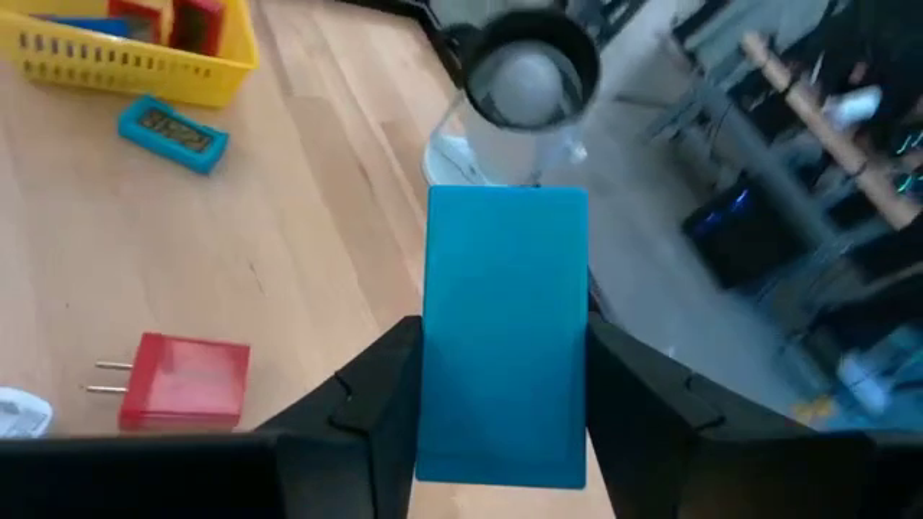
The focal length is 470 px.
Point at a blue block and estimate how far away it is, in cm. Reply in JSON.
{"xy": [508, 268], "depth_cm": 9.5}
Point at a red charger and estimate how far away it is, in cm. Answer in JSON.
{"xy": [188, 381], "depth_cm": 24.6}
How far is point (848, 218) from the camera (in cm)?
223.3
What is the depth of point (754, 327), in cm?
259.5
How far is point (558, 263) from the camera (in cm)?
9.5
